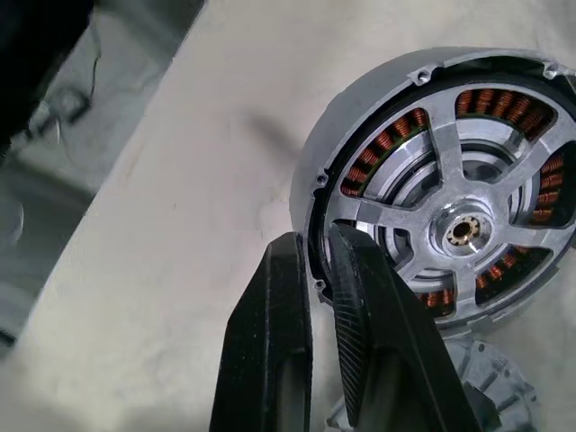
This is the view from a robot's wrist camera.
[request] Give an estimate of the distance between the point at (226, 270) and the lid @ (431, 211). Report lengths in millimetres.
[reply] 97
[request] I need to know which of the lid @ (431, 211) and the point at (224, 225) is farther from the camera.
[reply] point at (224, 225)
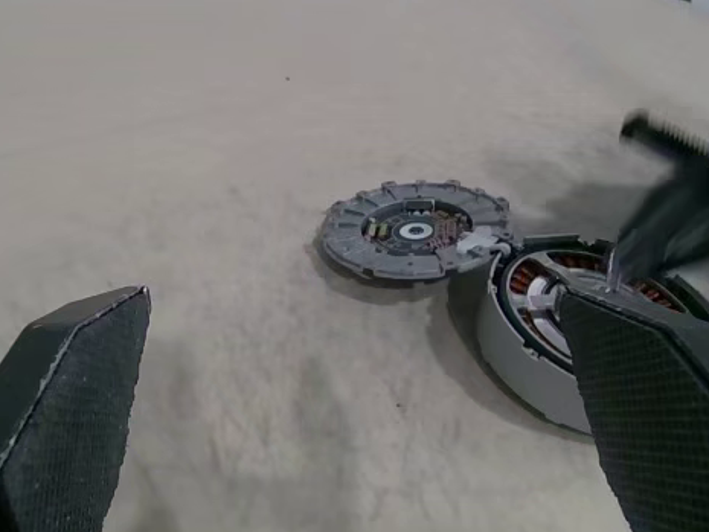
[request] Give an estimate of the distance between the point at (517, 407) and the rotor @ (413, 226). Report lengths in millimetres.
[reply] 93
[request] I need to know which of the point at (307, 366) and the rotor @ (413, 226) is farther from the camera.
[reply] rotor @ (413, 226)
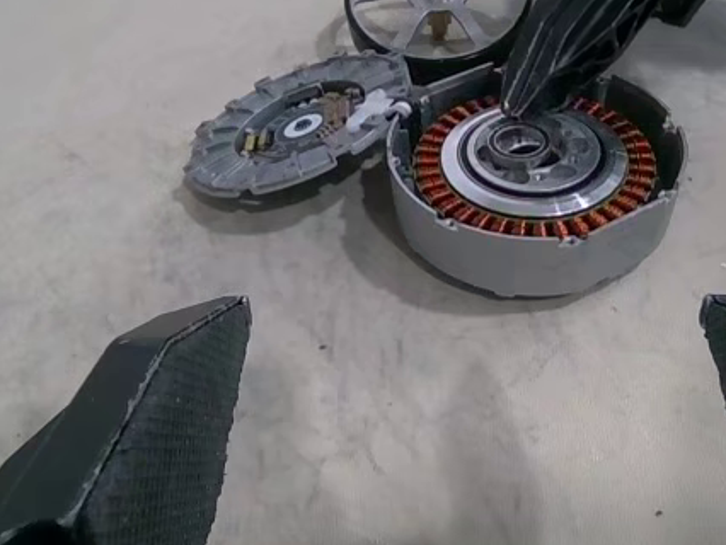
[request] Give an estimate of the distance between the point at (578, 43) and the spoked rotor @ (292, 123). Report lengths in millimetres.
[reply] 101
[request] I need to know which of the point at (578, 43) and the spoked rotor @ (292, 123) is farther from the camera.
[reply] spoked rotor @ (292, 123)
